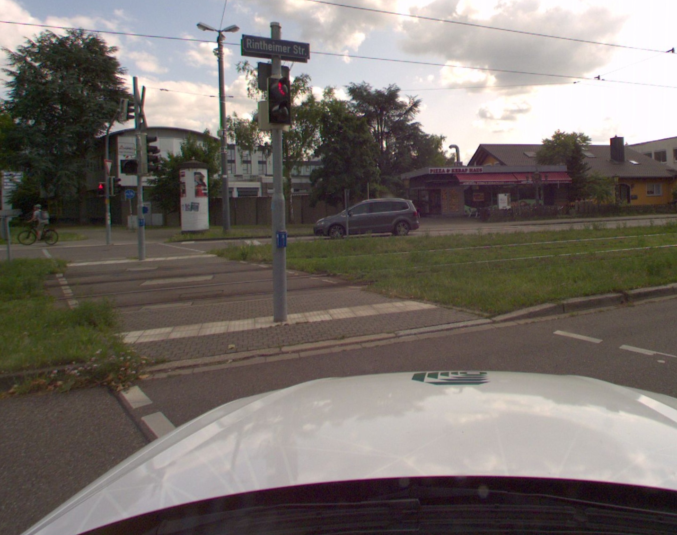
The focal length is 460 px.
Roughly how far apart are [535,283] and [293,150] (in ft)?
90.7

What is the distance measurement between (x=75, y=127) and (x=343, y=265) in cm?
4232

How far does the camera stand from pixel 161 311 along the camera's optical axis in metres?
7.30

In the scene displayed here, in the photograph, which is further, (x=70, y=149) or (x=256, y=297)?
(x=70, y=149)

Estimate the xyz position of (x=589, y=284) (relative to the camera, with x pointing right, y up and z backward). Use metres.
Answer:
(3.66, -0.30, -6.19)

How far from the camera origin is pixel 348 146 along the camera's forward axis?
30065mm

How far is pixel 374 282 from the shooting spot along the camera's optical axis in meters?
8.17

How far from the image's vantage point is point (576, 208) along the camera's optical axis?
3278cm

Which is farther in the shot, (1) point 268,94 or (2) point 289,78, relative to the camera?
(2) point 289,78

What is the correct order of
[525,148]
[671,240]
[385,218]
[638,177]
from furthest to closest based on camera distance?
1. [525,148]
2. [638,177]
3. [385,218]
4. [671,240]

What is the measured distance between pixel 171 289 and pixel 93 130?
41879 mm

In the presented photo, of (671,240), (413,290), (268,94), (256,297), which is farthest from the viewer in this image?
(671,240)

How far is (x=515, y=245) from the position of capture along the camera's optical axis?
44.4 ft

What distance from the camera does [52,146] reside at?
4729 centimetres

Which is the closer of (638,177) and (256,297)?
(256,297)

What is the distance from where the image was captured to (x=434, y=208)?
3841 centimetres

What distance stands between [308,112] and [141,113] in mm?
19558

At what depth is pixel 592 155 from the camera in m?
43.1

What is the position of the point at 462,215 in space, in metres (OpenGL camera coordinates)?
(9.95, 3.98, -35.28)

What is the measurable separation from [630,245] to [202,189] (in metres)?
23.6

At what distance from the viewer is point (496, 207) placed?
99.1ft

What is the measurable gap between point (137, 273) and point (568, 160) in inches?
1307

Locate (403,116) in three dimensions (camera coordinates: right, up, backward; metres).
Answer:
(9.09, 20.80, -62.15)
